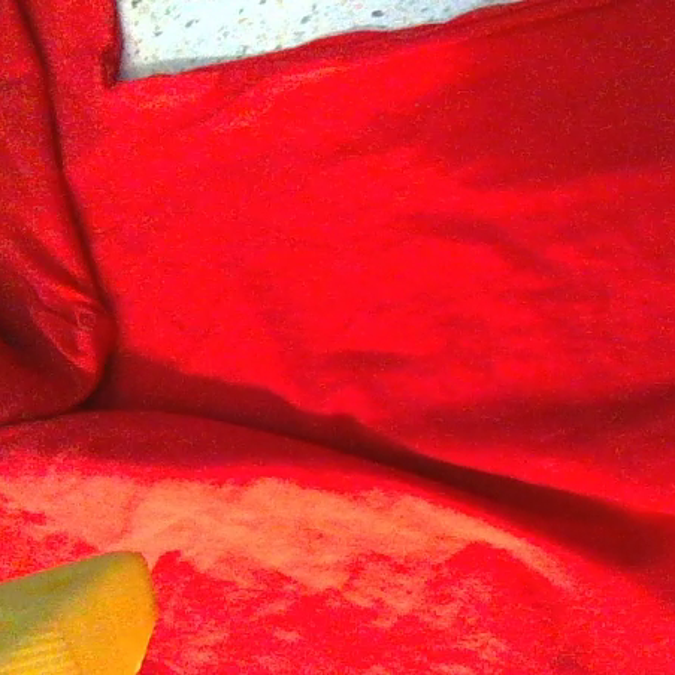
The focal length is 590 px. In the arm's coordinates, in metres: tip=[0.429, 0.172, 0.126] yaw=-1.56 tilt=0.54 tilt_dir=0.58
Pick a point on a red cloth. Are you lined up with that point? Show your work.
Red cloth: pixel (477, 320)
Where the gripper would land: (522, 466)
Offset right in the picture ~ -0.014 m
Offset up in the picture ~ 0.048 m
Picture right, in the arm's axes = (cos(yaw), sin(yaw)) = (cos(-1.56), sin(-1.56)) = (0.011, -1.000)
Picture up, in the arm's axes = (-sin(yaw), cos(yaw)) = (1.000, 0.011)
Move = offset right * picture right + offset up * picture up = -0.014 * (0.011, -1.000) + 0.048 * (1.000, 0.011) = (0.048, 0.015) m
New position = tip + move = (0.429, 0.172) + (0.048, 0.015) = (0.477, 0.187) m
Length of the move = sqrt(0.048**2 + 0.015**2) = 0.050 m
Lined up (within 0.02 m)? 0.050 >= 0.02, so no
